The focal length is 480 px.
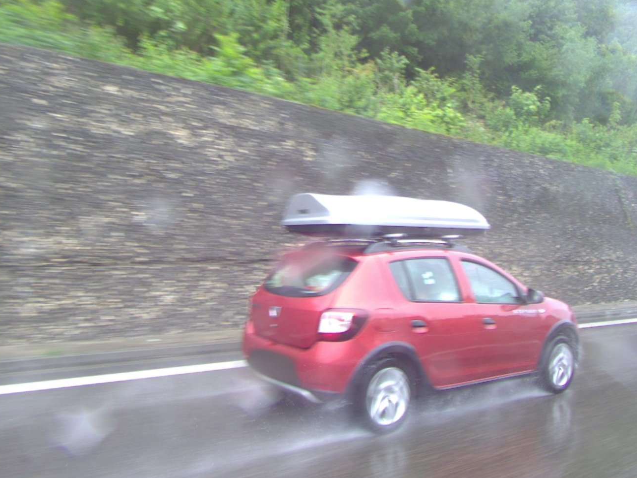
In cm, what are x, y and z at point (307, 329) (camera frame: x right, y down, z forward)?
(-9, 64, 358)

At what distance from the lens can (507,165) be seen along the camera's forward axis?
540 inches

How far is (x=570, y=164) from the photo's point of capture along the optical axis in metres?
16.0

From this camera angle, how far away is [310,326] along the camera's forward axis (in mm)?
3566

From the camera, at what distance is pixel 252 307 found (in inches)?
130

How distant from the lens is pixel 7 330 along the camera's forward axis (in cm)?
573

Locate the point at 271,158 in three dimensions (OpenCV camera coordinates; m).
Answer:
(-0.90, -1.43, 8.96)

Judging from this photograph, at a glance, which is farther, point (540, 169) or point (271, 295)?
point (540, 169)

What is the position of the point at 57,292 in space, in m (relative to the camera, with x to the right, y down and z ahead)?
(-3.54, 0.69, 6.21)

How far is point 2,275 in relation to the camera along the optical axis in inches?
229

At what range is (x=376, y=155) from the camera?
10.7 m

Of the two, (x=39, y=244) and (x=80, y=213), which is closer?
(x=39, y=244)

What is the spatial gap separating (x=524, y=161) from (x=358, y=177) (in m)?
6.48

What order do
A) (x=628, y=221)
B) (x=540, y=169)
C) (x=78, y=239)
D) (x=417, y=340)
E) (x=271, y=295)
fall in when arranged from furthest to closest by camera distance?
(x=628, y=221), (x=540, y=169), (x=78, y=239), (x=417, y=340), (x=271, y=295)

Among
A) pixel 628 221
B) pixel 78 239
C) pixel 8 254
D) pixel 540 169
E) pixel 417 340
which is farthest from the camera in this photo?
pixel 628 221

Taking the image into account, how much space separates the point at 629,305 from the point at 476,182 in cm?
580

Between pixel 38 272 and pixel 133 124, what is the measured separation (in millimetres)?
2706

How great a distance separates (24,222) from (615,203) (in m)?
17.7

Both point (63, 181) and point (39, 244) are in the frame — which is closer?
point (39, 244)

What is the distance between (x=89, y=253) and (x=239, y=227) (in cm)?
396

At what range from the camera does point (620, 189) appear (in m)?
17.9

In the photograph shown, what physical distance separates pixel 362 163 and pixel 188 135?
12.8ft

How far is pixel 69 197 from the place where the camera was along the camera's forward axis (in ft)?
21.3
